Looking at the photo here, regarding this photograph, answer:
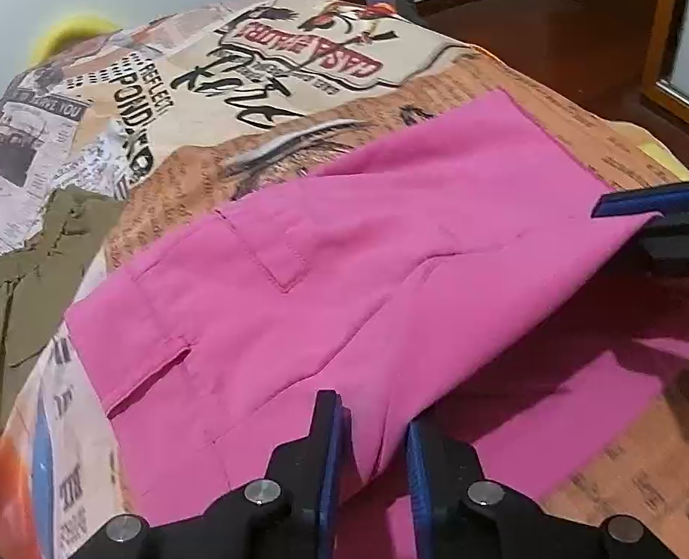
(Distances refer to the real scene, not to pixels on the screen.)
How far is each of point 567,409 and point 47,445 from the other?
278 millimetres

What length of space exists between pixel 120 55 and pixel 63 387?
571 millimetres

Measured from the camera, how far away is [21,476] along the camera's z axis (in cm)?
25.9

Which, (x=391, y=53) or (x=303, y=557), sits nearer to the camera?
(x=303, y=557)

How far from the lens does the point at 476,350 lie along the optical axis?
0.12m

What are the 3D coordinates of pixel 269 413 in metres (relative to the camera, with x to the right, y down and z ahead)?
(-0.027, 0.047, 0.154)

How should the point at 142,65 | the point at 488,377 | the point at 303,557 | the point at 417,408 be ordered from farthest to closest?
the point at 142,65, the point at 488,377, the point at 417,408, the point at 303,557

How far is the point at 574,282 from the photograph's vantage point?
0.390ft

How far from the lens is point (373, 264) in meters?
0.19

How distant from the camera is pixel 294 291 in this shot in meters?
0.19

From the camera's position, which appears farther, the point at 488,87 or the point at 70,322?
the point at 488,87

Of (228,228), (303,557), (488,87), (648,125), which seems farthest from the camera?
(648,125)

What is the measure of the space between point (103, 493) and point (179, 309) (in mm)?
99

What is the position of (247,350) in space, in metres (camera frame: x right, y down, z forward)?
(-0.038, 0.027, 0.173)

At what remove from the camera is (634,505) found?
0.12 meters

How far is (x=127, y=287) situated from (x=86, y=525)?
0.393 feet

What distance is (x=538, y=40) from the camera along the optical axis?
1.52m

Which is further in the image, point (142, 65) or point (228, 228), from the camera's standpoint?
point (142, 65)

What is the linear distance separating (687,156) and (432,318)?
1.38 meters

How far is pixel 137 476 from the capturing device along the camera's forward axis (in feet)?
0.50

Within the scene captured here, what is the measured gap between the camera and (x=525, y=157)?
0.30m

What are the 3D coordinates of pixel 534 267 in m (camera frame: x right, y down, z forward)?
(0.055, -0.004, 0.125)

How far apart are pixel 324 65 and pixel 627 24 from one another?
192.9 centimetres
